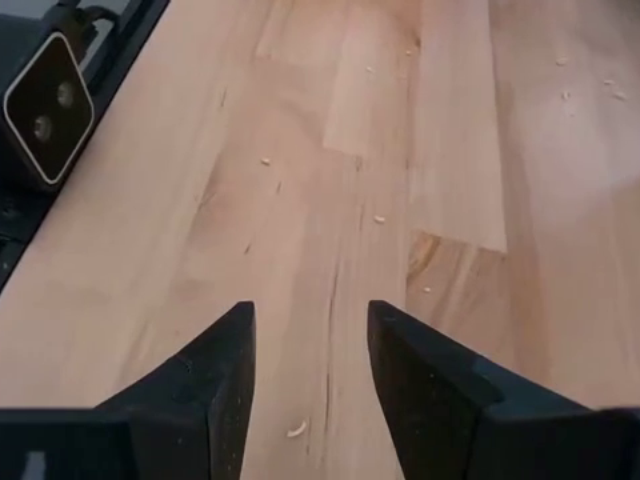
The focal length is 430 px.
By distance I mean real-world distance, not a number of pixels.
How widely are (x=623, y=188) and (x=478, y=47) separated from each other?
11.8 cm

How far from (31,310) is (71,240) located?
30 millimetres

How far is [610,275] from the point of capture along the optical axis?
21.2 centimetres

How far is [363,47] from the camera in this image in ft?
0.844

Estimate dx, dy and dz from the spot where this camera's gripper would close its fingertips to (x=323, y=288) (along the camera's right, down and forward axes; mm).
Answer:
(2, 0, 65)

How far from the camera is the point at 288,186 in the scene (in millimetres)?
196

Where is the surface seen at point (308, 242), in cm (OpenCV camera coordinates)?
(-0.5, 0.1, 18.4)

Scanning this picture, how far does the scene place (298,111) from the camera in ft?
0.722

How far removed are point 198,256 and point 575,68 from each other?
27.0cm

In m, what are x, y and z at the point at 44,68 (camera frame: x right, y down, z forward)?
(-0.094, -0.059, 0.139)

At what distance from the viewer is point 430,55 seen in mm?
267

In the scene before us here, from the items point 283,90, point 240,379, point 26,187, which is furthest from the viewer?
point 283,90

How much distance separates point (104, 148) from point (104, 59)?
0.059 meters

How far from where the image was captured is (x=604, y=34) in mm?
322

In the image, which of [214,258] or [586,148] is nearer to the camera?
[214,258]

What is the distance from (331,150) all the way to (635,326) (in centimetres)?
15.4

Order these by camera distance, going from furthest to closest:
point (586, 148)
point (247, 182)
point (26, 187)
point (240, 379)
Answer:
1. point (586, 148)
2. point (247, 182)
3. point (26, 187)
4. point (240, 379)

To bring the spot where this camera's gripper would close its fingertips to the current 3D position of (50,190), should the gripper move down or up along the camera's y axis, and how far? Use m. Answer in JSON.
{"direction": "up", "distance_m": 0.039}

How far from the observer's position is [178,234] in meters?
0.171

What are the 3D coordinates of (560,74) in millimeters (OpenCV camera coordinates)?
(149, -104, 286)

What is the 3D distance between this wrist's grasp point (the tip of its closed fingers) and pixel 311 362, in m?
0.055

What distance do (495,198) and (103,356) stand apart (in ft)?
0.615

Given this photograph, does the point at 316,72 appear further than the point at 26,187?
Yes

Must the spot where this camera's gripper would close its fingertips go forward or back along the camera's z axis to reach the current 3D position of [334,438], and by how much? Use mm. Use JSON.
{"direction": "forward", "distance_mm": 38}

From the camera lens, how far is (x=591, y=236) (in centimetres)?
22.1

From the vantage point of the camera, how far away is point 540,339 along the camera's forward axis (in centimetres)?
18.6

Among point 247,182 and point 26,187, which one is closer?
point 26,187
